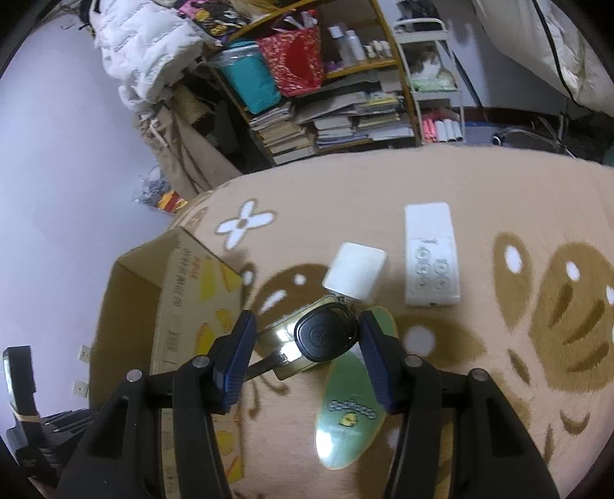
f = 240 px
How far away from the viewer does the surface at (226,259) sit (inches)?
12.3
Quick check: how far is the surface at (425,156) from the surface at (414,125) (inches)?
26.9
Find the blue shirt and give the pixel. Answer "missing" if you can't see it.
missing
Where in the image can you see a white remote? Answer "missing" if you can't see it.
(432,255)
